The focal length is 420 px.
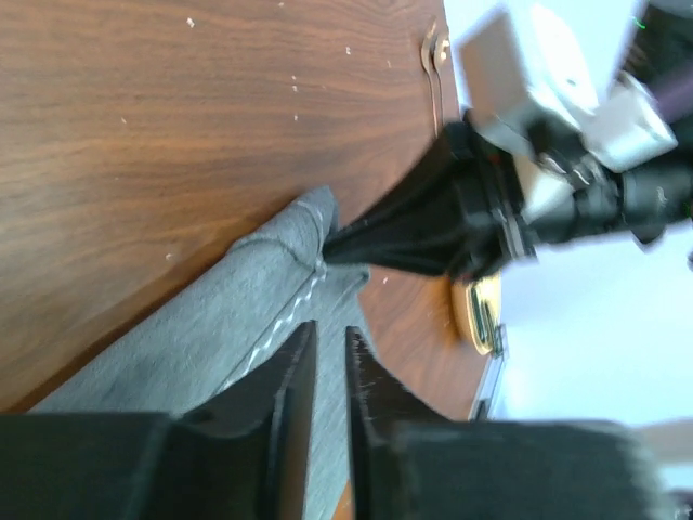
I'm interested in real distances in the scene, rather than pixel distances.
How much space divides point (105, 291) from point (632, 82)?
234mm

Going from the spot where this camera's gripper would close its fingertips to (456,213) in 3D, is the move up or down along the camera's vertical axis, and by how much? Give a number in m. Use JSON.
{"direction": "up", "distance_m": 0.047}

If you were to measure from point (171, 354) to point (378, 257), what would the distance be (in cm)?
12.6

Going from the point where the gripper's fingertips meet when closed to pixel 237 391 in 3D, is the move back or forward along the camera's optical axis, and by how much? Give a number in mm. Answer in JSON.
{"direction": "back", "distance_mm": 62}

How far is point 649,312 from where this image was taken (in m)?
0.673

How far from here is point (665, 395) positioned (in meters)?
0.709

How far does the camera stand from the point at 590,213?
208mm

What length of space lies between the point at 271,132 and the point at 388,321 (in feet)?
0.665

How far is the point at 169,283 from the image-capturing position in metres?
0.184

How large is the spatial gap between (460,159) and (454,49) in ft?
1.800

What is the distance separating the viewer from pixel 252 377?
9.4 cm

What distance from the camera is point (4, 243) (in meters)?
0.131

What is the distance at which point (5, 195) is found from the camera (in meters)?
0.132

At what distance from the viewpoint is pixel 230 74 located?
22.2cm

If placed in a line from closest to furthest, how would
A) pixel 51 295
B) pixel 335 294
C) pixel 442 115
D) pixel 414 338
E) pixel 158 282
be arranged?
pixel 51 295 → pixel 158 282 → pixel 335 294 → pixel 414 338 → pixel 442 115

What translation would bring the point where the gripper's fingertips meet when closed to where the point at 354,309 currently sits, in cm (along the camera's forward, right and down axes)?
(15.5, 0.9, 0.8)

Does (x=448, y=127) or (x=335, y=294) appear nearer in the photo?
(x=448, y=127)

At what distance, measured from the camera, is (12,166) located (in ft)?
0.440

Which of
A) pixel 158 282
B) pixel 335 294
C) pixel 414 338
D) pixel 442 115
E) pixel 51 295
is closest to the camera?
pixel 51 295

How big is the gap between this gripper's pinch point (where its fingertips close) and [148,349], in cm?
7.4

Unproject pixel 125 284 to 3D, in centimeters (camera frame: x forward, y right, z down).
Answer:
(16.6, -9.0, 0.8)

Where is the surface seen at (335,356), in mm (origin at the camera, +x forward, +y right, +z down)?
(280, -12, 62)

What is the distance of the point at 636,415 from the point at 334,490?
71.7 centimetres

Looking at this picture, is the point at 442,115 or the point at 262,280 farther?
the point at 442,115

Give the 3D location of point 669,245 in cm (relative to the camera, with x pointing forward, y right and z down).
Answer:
(62.6, 47.5, -2.7)

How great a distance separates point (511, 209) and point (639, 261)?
1.954ft

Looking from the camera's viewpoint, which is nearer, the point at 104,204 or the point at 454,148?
the point at 104,204
